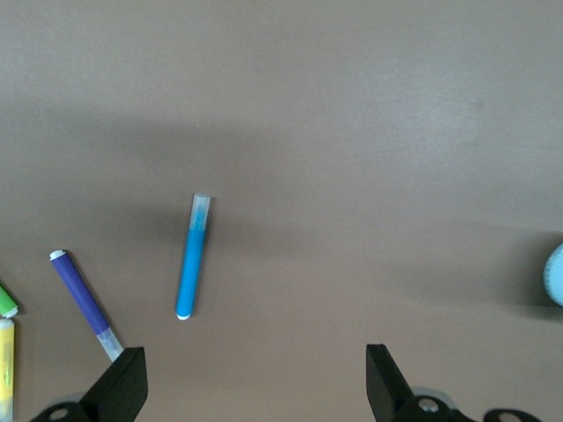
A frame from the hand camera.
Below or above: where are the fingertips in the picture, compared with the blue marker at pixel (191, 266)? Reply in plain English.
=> The fingertips appear below the blue marker at pixel (191, 266) in the picture.
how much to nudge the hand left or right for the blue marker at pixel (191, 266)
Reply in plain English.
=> The TCP must translate sideways to align with the blue marker at pixel (191, 266), by 7.6 cm left.
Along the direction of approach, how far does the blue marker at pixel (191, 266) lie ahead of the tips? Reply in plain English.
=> The forward distance from the fingertips along the tool axis to the blue marker at pixel (191, 266) is 20.8 cm.
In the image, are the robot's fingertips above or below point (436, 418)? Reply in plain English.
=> In the image, the robot's fingertips are above point (436, 418).
